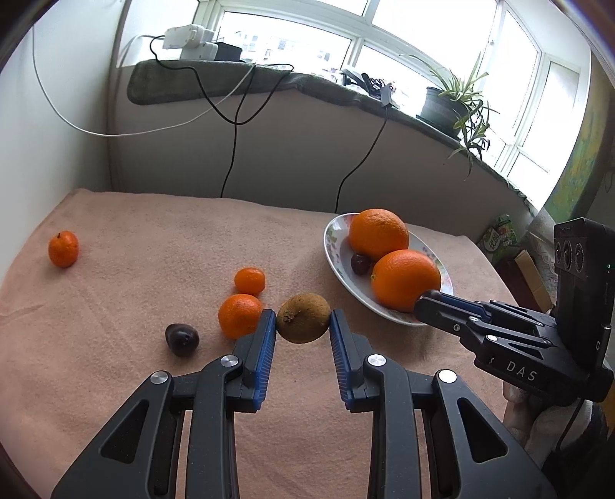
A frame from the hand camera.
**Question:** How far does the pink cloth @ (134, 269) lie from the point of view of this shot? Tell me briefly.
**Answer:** Maybe 188mm.

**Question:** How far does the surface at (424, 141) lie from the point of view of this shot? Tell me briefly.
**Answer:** Maybe 446mm.

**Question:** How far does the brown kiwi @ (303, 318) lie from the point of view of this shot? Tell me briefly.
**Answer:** Maybe 113mm.

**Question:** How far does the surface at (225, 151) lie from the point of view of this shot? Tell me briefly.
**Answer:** Maybe 386mm.

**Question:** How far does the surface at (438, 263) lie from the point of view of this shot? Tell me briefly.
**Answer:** Maybe 291mm.

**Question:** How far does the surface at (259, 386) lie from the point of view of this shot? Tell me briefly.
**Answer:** Maybe 71mm.

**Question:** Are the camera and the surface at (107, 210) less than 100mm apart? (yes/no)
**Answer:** no

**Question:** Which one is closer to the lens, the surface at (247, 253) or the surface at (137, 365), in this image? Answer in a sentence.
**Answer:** The nearer one is the surface at (137, 365).

